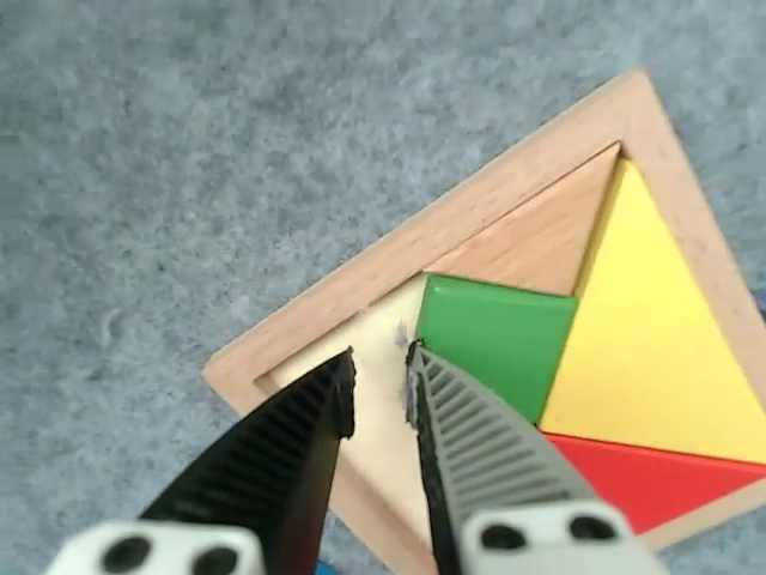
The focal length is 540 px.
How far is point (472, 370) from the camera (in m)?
0.129
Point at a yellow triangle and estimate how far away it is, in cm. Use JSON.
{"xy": [646, 337], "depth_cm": 12.7}
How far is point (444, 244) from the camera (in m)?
0.121
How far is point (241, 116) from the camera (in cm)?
12.0
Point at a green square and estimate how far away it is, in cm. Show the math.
Location: (497, 347)
Opposite edges: (417, 329), (558, 360)
Size in pixels = √((558 - 417)² + (360 - 329)²) = 144 px
True size ≈ 3.4 cm
Distance = focal length · true size / size in pixels = 540 · 3.4 / 144 = 12.8 cm
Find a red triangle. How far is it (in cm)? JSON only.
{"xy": [652, 480], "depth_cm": 14.1}
